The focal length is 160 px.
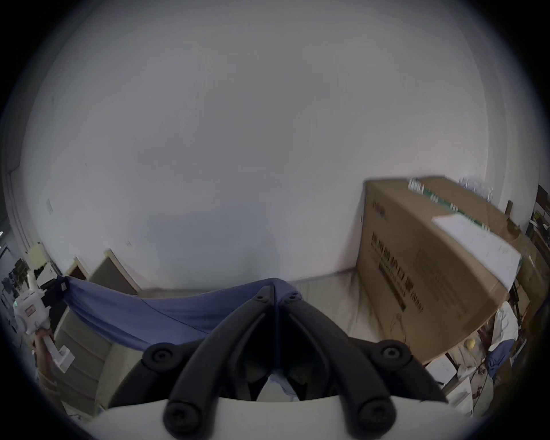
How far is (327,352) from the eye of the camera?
0.046 meters

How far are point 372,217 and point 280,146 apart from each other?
43.4cm

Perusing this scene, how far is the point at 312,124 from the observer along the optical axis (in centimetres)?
47.5

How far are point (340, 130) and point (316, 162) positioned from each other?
0.147 metres

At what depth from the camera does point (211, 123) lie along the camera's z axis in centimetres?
46.3

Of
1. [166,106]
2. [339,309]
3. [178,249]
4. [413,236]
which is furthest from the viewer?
[178,249]

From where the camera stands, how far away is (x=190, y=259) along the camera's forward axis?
747mm

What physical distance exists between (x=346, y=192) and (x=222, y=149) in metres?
0.490

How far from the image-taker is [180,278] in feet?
2.684

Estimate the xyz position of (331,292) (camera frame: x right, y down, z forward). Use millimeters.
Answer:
(269, 346, 704)

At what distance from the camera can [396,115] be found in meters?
0.432

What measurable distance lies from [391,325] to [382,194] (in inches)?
18.91

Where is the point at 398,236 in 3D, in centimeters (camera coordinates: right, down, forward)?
(37.8, 5.0, 40.4)

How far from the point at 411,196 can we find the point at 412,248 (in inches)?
6.98

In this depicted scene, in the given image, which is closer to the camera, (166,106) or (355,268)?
(166,106)

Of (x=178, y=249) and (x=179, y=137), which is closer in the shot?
(x=179, y=137)

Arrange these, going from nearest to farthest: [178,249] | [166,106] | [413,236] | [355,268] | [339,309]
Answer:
[413,236] → [166,106] → [339,309] → [178,249] → [355,268]

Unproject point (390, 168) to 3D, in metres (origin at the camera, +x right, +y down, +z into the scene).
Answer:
(0.476, -0.213, 0.544)

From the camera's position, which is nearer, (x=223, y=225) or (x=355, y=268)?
(x=223, y=225)

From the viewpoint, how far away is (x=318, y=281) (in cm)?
78.2

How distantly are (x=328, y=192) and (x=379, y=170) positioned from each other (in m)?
0.244

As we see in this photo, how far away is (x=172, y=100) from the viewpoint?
40.4 cm

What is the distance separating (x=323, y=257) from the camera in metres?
0.757
